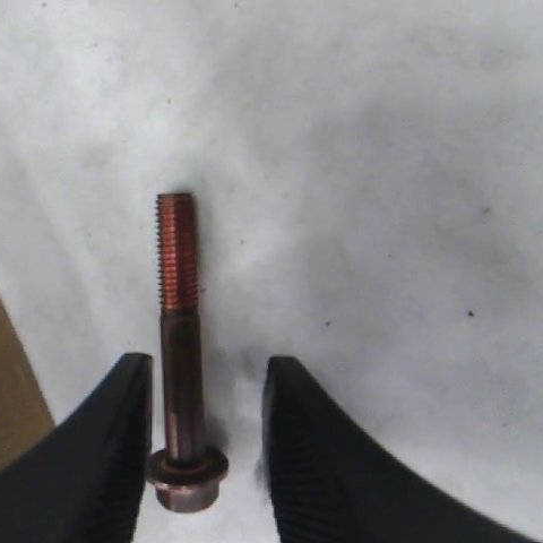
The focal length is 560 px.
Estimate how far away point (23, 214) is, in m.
0.156
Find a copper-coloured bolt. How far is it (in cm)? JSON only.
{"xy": [179, 339], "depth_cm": 12.9}
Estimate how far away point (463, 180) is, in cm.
10.6
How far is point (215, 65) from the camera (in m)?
0.124
